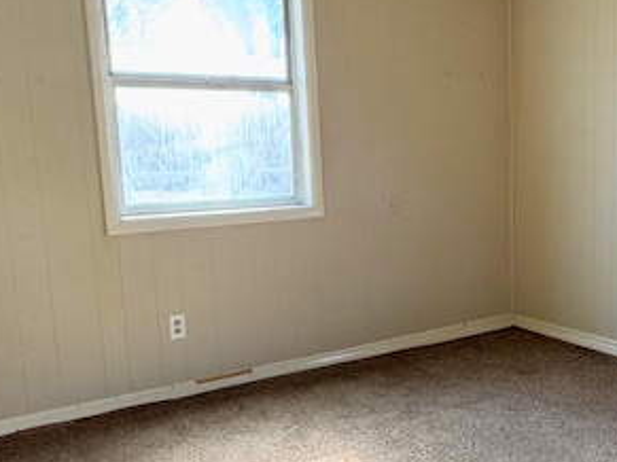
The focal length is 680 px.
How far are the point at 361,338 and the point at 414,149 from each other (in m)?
1.16

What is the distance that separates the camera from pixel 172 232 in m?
3.48

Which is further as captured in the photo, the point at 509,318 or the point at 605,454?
the point at 509,318

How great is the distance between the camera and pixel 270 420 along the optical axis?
317 cm

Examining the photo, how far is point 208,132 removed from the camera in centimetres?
356

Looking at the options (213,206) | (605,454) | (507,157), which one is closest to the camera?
(605,454)

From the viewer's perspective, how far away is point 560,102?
3.85m

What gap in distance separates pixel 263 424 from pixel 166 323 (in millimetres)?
749

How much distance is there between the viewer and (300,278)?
3.78 meters

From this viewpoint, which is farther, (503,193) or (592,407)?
(503,193)

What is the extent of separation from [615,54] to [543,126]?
0.67 metres

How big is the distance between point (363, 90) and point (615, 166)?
1469 millimetres

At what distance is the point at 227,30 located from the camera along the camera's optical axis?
3561mm

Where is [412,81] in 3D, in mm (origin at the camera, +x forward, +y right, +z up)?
(3954, 620, 875)

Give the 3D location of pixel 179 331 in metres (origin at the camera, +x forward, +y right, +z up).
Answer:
(3.55, -0.61, -0.50)

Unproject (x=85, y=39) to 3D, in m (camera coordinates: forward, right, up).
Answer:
(3.26, -0.94, 0.84)

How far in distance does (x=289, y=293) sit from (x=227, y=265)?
37cm

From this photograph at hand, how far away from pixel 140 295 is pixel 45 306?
39cm

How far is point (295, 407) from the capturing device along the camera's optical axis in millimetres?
3292

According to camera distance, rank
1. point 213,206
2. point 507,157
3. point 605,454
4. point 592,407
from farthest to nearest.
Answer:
point 507,157 > point 213,206 > point 592,407 > point 605,454

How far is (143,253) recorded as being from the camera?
3442mm

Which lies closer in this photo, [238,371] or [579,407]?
[579,407]

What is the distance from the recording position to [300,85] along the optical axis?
12.1 ft
